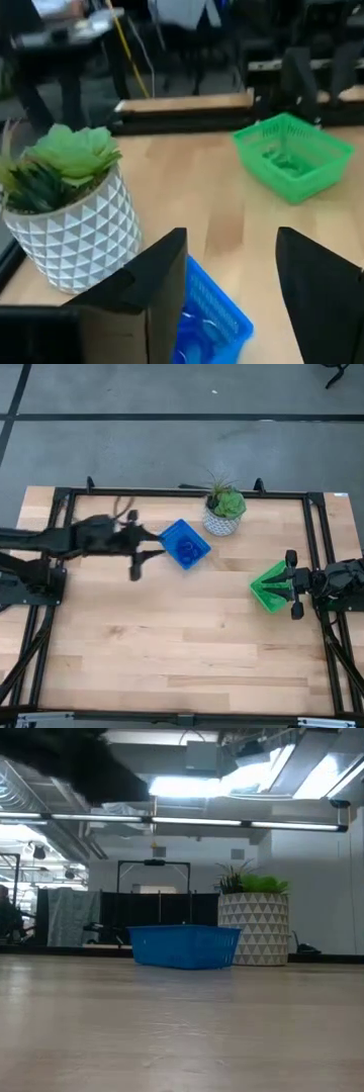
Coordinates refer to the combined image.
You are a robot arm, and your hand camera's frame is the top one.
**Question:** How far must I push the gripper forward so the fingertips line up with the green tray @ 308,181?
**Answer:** 30.6 cm

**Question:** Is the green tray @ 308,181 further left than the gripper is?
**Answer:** no

